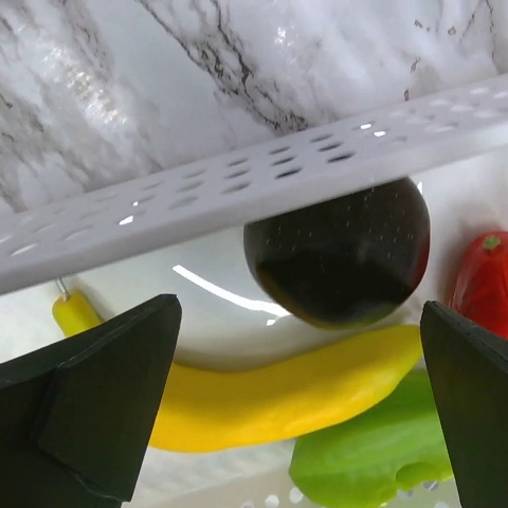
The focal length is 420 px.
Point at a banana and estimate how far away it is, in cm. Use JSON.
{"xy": [290, 389], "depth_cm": 18.7}
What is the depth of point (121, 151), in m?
0.15
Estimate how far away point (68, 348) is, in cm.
9.4
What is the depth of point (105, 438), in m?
0.10
